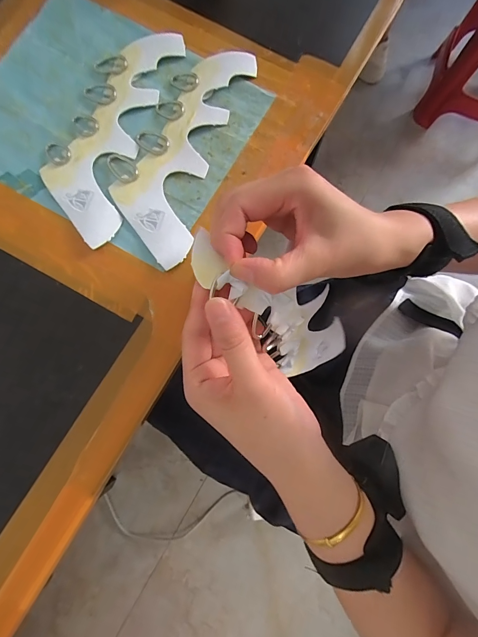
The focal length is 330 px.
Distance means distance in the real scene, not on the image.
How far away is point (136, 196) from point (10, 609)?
332mm

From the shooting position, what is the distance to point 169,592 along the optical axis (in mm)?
865

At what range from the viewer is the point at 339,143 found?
1.14 metres

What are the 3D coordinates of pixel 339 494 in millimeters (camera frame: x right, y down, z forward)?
(66, 117, 219)

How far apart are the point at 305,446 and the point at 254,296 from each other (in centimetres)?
9.7

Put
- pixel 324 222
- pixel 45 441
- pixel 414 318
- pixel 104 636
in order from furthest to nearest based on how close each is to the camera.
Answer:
pixel 104 636
pixel 414 318
pixel 45 441
pixel 324 222

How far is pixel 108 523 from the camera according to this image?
893mm

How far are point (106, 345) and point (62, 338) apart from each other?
39 millimetres

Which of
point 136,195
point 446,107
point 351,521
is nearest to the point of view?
point 351,521

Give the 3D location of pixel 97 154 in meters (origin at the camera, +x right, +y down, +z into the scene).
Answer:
(-0.128, -0.148, 0.298)

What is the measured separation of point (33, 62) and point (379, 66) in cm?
132.3

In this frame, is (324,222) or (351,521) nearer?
(324,222)

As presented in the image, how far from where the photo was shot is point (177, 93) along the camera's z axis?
313 mm

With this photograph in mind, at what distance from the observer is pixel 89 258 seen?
11.26 inches

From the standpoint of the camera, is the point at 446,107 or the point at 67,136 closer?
the point at 67,136

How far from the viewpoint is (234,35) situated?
1.057 ft

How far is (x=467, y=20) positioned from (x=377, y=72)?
33.5 centimetres

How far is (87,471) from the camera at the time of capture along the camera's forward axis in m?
0.25

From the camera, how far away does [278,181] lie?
0.627ft

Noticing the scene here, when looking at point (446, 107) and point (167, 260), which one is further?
point (446, 107)

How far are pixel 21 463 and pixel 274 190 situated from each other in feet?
0.91

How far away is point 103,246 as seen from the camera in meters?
0.29

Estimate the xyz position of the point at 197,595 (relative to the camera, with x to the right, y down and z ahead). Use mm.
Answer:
(-110, 736, 876)
